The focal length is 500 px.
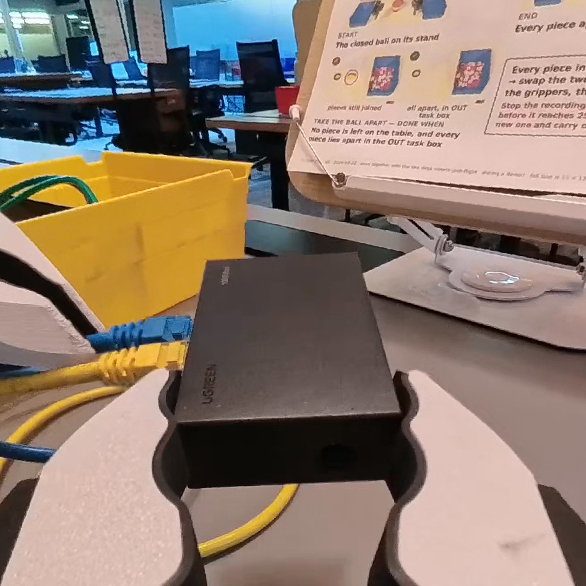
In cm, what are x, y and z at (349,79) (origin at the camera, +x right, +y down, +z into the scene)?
(4.2, -15.1, 42.4)

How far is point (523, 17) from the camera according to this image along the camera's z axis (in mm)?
363

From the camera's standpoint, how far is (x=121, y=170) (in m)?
0.597

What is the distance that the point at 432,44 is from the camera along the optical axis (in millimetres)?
394

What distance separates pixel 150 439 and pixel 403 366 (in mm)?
277

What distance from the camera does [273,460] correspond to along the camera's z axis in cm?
11.3

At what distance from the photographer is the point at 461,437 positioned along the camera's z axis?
0.322 ft

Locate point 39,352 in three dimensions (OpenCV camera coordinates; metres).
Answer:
(-0.073, 0.018, 0.142)

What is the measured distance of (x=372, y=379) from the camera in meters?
0.119

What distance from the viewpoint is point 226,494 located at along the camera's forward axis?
9.22 inches

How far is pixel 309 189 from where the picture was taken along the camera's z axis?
433mm

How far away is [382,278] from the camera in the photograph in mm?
505

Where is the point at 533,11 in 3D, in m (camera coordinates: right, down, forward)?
(0.149, -0.166, 0.361)

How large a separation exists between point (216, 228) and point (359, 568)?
0.348 meters
